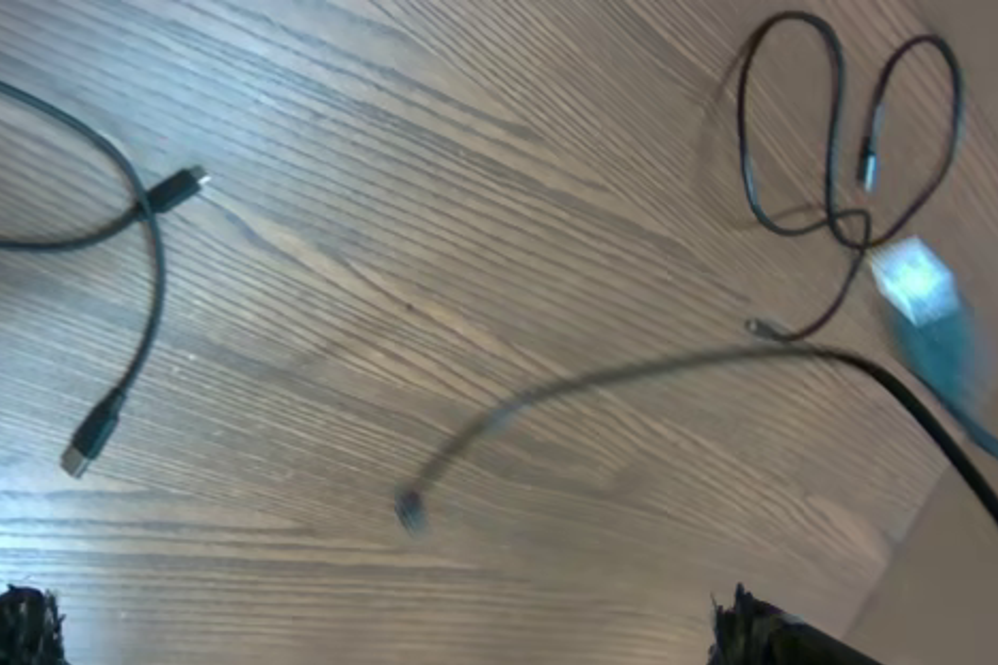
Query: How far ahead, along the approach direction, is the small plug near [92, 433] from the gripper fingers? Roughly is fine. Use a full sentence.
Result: Measured along the approach axis, the fingertips are short of the small plug near [92, 433] by 9in.
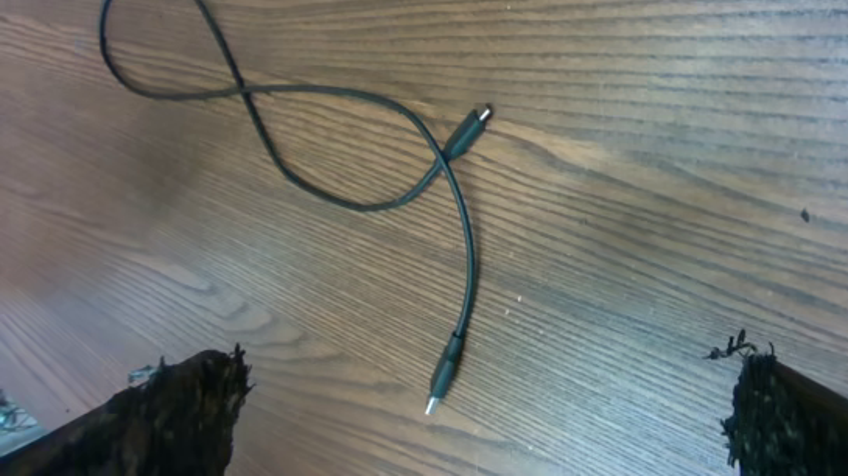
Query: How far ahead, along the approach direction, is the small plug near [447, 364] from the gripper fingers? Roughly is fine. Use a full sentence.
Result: Measured along the approach axis, the fingertips are short of the small plug near [447, 364] by 5in.
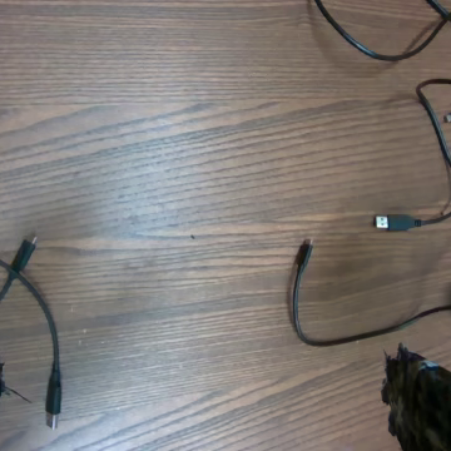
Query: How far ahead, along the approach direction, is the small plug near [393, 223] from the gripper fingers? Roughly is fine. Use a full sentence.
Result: Measured along the approach axis, the fingertips are short of the small plug near [393, 223] by 13in.
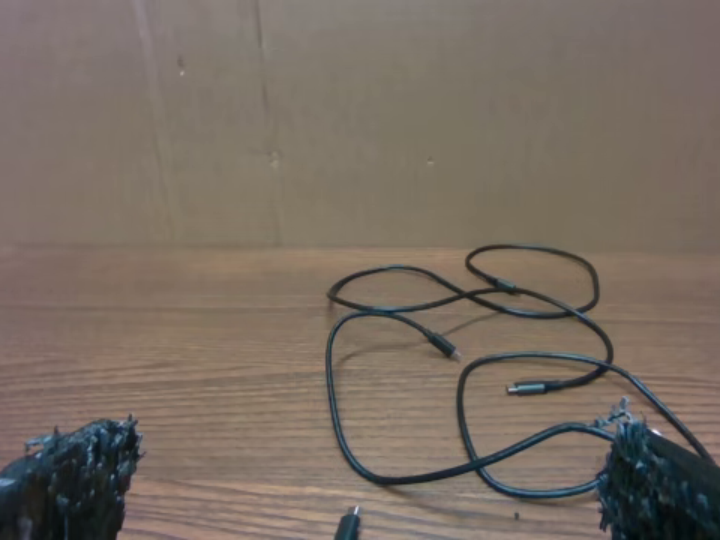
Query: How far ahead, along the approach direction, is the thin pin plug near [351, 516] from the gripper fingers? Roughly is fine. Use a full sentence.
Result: Measured along the approach axis, the fingertips are short of the thin pin plug near [351, 516] by 5in.
